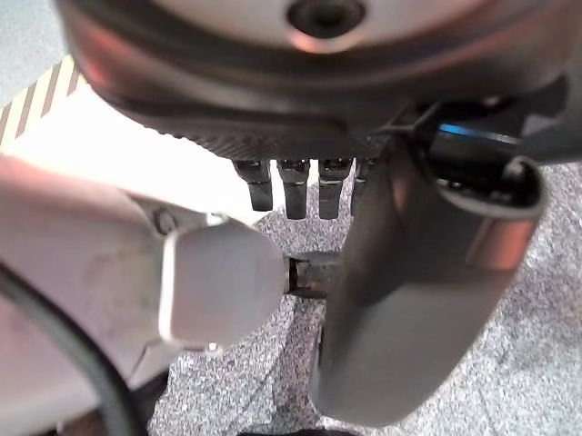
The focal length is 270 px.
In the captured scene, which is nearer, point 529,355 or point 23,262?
point 23,262

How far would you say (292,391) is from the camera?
15.68 inches

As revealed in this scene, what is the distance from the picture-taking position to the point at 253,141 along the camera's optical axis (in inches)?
2.79

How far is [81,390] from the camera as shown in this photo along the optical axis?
7.3 centimetres

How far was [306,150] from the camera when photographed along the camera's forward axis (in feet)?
0.248

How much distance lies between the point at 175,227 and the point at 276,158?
51 mm

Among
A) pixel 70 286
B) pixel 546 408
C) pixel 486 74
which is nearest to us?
pixel 486 74

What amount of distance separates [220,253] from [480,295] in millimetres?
101

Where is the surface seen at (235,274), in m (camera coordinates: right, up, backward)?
(-0.035, -0.023, -0.137)

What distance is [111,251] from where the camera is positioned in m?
0.085

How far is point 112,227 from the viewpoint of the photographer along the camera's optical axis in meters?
0.086

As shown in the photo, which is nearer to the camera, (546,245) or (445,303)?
(445,303)

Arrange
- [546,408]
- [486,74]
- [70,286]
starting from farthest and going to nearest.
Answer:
[546,408], [70,286], [486,74]

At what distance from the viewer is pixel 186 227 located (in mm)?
113

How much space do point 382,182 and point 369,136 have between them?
0.034 feet

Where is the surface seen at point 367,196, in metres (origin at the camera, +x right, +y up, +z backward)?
(0.016, 0.008, -0.070)

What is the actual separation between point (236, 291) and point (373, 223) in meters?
0.096

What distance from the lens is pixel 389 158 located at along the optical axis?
61mm

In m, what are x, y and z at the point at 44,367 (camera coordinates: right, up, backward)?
(-0.063, -0.033, -0.065)

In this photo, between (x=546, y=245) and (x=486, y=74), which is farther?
(x=546, y=245)

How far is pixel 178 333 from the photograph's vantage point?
0.346ft

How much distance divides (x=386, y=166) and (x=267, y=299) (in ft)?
0.437

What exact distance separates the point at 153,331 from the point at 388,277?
0.276ft
